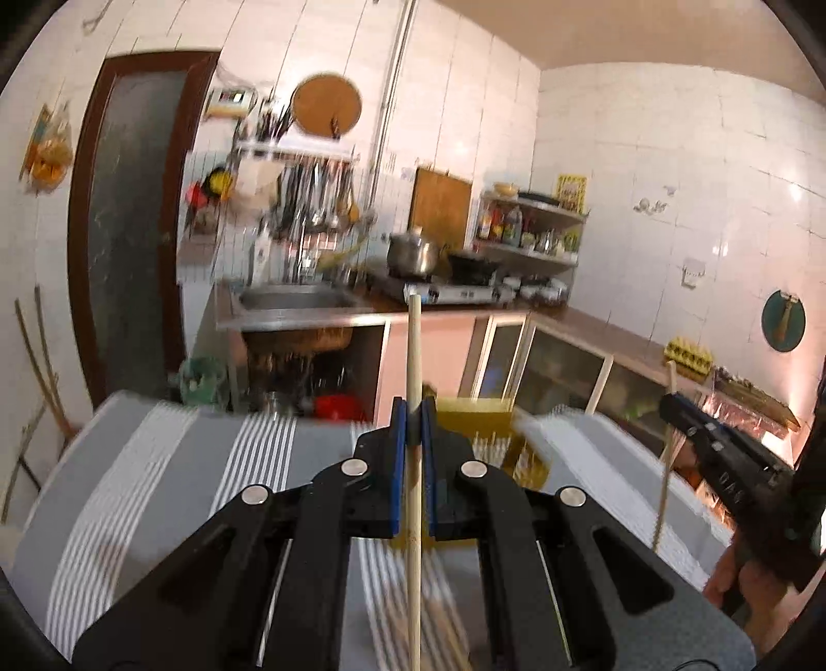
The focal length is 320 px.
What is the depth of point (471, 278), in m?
1.637
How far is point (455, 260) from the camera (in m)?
1.659
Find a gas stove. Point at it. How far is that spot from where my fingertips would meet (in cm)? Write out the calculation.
Where the fingertips would meet: pixel (412, 412), depth ~ 13.1 cm
Gas stove: pixel (434, 289), depth ~ 136.9 cm
Ahead = object depth - fingertip depth = 136.9 - 13.1 = 123.8 cm
Right of the fingertips ~ 9.4 cm
Down from the fingertips ~ -20.3 cm
Distance = sqrt(ahead**2 + right**2 + down**2) = sqrt(123.8**2 + 9.4**2 + (-20.3)**2) = 125.8 cm
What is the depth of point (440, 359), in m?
1.526
